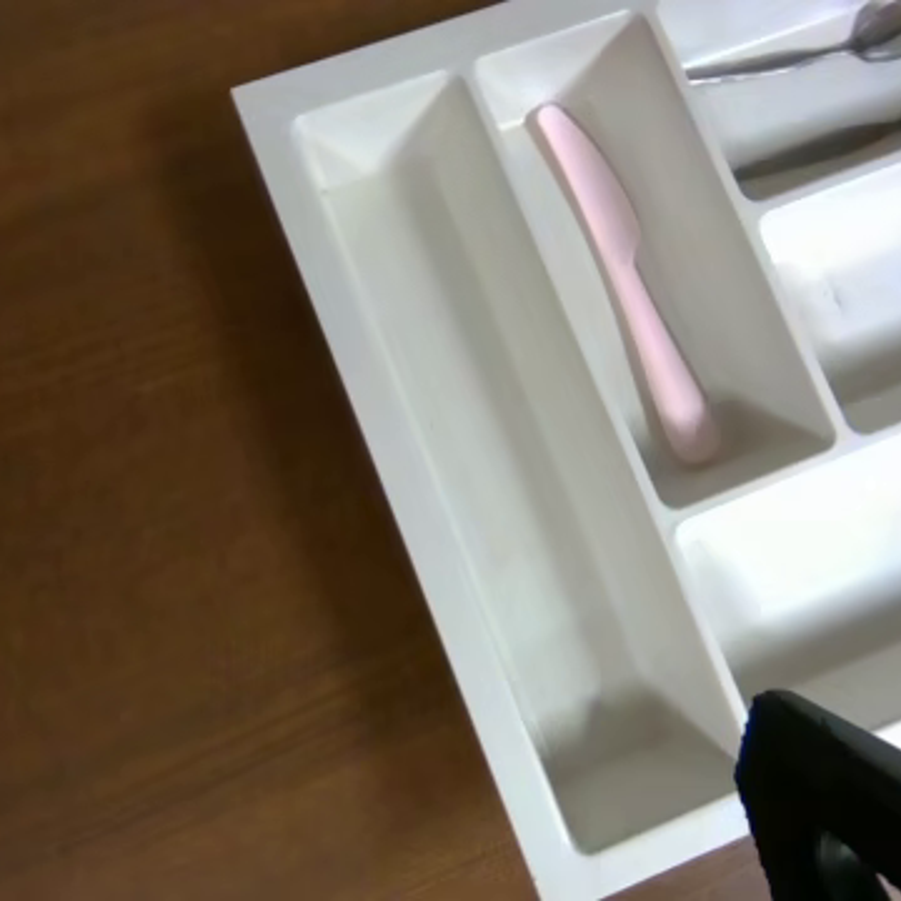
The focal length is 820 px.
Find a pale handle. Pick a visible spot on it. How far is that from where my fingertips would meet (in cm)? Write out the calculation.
Where the fingertips would meet: at (355, 740), depth ≈ 9.5 cm
Pale handle: at (586, 171), depth ≈ 37.0 cm
Forward = object depth − fingertip depth = 37.0 − 9.5 = 27.5 cm
Right of the fingertips ≈ 10.3 cm
Down from the fingertips ≈ -16.2 cm
Distance = √(forward² + right² + down²) = √(27.5² + 10.3² + (-16.2)²) = 33.5 cm
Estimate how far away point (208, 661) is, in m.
0.337
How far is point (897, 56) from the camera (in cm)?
38.8
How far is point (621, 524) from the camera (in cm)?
32.3
